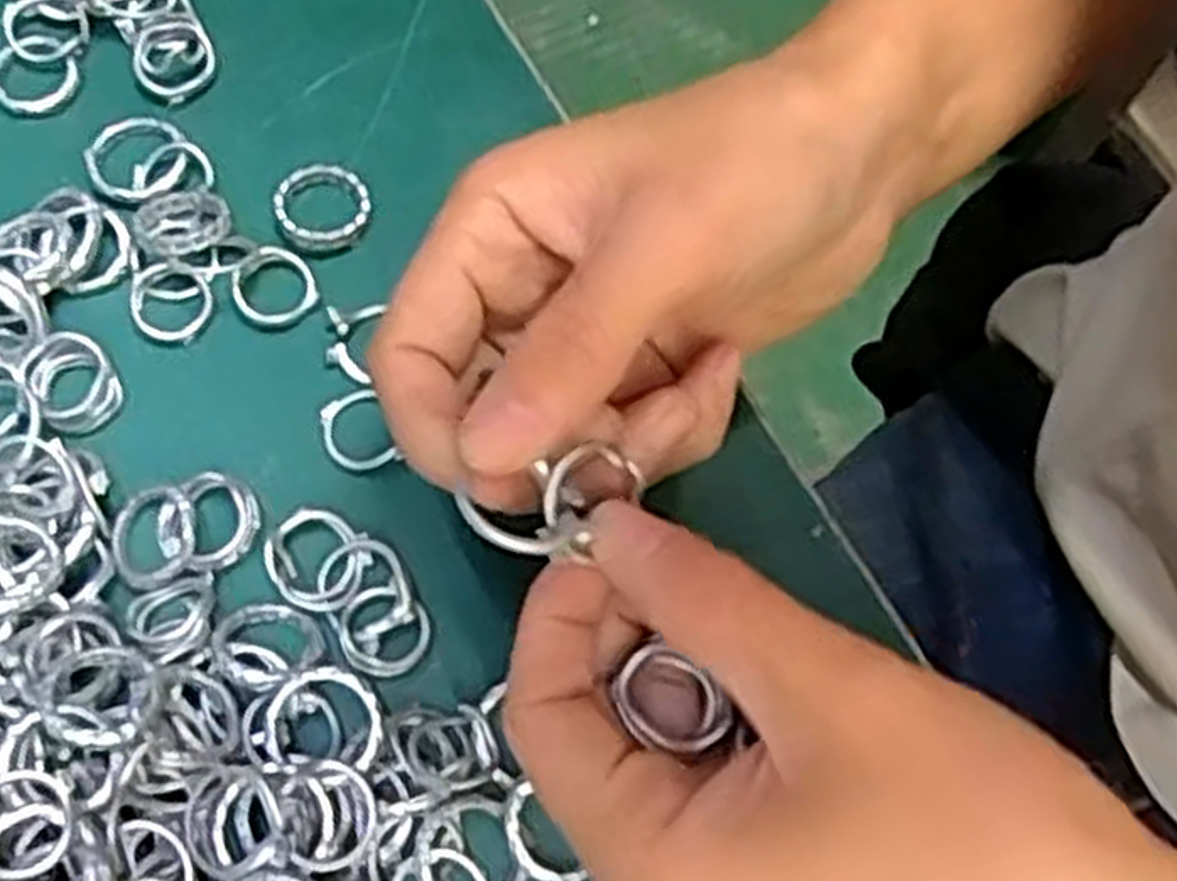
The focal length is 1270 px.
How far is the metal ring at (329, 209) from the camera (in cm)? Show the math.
Opposite edges: (272, 207), (373, 207)
Actual span ≈ 2.5 cm
Apparent span = 373 − 272 = 101 px
Distance = focal length × actual span / apparent span = 1270 × 2.5 / 101 = 31.4 cm
